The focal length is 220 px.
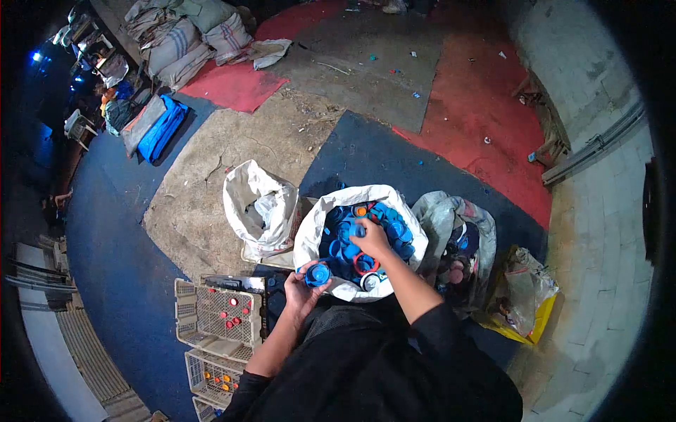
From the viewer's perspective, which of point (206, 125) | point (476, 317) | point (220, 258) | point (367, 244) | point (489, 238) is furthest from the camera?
point (206, 125)

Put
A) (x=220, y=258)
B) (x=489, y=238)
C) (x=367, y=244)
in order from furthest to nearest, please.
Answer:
(x=220, y=258), (x=489, y=238), (x=367, y=244)

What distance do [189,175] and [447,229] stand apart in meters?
1.964

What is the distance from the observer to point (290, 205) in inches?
32.48

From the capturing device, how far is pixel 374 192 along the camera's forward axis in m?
0.643

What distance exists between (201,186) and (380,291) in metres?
1.674

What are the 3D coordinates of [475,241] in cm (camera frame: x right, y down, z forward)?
(66.0, 13.4, 81.8)

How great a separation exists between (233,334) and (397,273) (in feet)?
3.144

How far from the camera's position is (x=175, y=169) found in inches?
63.39

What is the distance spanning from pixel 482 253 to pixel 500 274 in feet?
0.889

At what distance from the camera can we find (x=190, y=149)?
1.642m

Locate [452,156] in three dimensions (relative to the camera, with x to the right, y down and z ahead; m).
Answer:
(1.053, -0.481, 1.621)

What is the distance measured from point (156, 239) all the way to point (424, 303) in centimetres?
211.3

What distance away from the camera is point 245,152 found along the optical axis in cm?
166.5

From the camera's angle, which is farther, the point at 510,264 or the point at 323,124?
the point at 323,124

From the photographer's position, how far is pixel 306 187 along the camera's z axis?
1538 millimetres

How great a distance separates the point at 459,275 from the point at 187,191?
6.603 feet

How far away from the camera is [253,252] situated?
1112mm

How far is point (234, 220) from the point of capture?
0.741 m

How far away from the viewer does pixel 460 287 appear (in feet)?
2.405

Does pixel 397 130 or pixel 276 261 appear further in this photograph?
pixel 397 130

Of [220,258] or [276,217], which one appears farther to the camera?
[220,258]

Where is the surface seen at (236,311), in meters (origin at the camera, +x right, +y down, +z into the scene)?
(-0.494, 0.520, 0.963)
